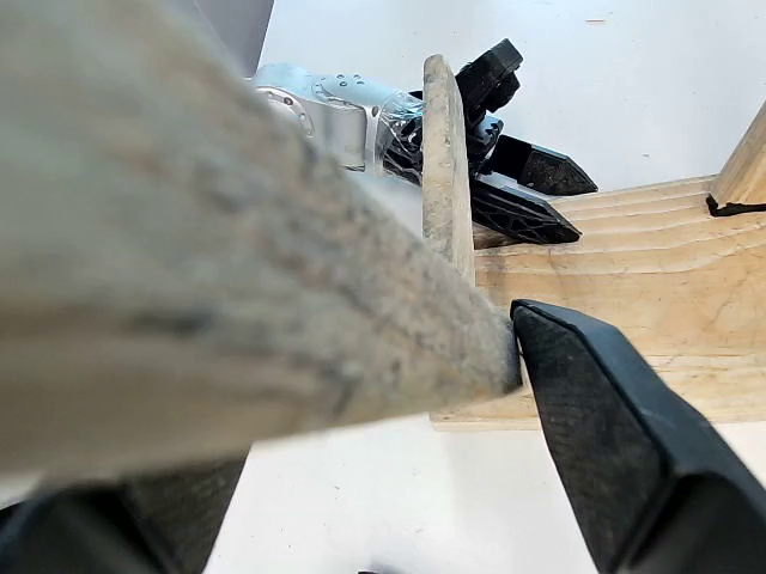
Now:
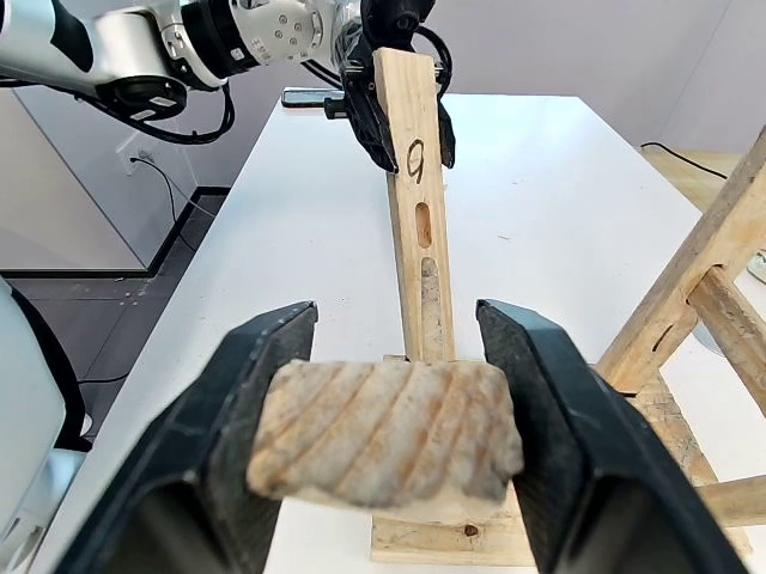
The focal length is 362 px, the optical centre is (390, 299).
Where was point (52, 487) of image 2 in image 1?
hidden
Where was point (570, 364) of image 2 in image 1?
on the gripper
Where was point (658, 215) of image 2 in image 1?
out of view
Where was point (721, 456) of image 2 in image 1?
out of view
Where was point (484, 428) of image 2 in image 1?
moved
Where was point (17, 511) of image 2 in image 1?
hidden
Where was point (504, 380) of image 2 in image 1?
on the gripper
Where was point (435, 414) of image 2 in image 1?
moved
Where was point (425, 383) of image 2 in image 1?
moved
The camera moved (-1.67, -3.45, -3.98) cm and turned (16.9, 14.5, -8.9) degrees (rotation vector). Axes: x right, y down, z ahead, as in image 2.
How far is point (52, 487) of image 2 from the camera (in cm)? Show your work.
Match in image 1: hidden, so can't triangulate
Estimated depth ≈ 24.6 cm
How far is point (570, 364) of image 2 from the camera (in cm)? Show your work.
Match in image 1: it moves with the camera, so can't triangulate
Estimated depth ≈ 6.4 cm
